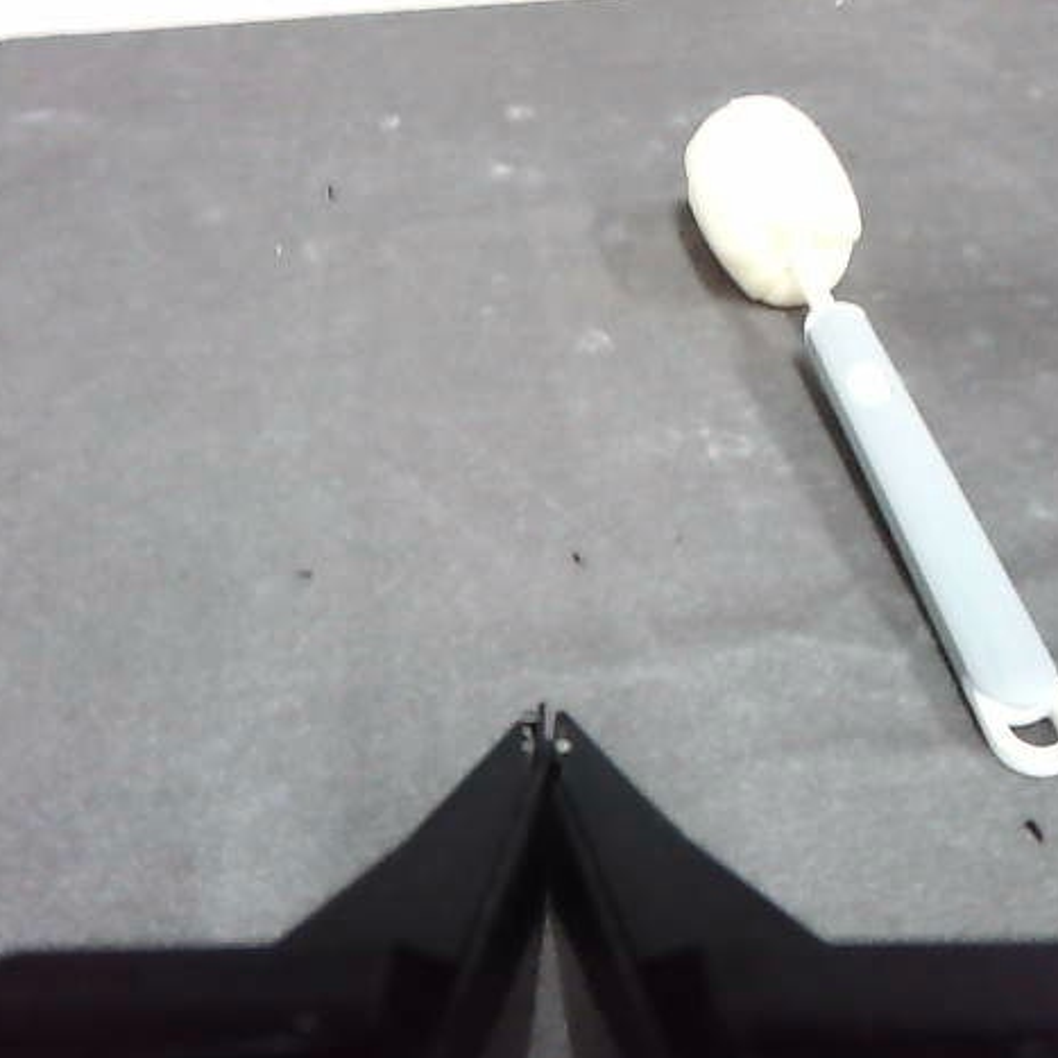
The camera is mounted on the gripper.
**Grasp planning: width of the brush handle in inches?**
0.8

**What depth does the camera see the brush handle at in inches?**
9.0

